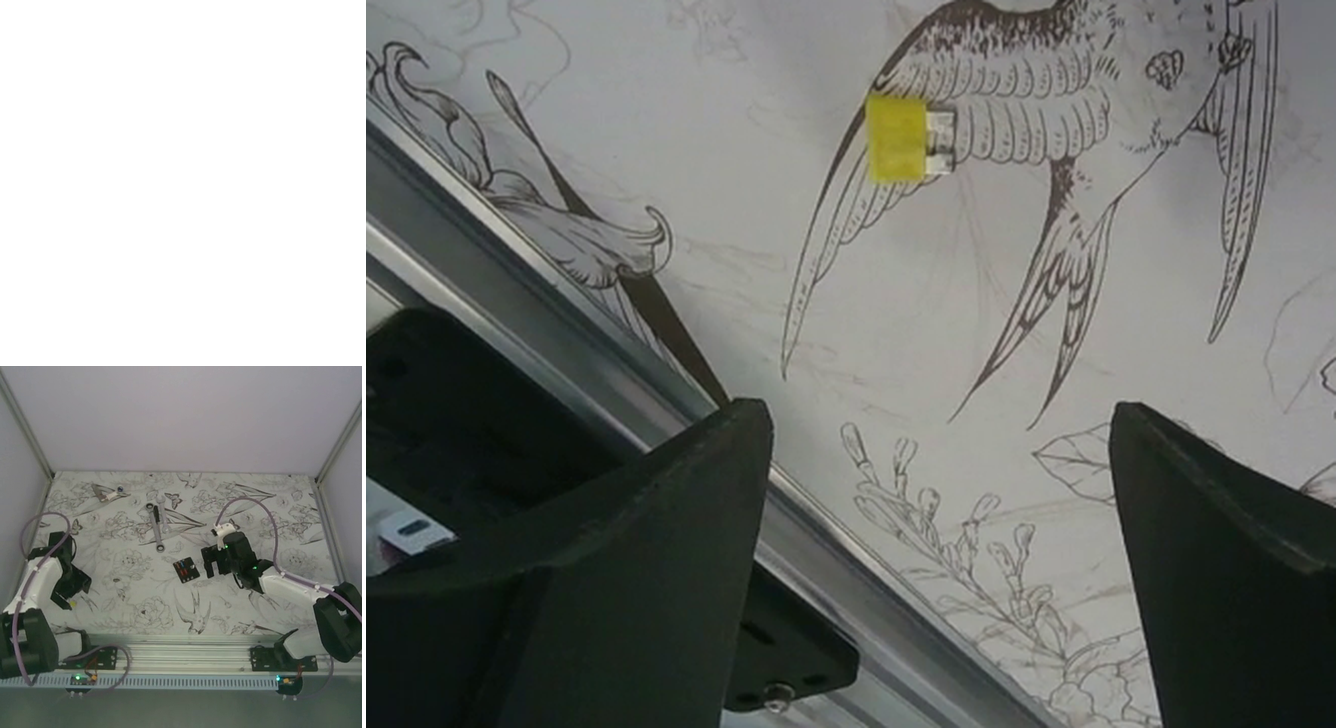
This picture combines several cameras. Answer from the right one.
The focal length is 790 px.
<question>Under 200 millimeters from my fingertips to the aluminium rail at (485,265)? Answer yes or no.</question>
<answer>yes</answer>
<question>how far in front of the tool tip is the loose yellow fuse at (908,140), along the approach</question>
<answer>2.1 inches</answer>
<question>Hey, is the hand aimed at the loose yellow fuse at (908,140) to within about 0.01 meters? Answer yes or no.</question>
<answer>no</answer>
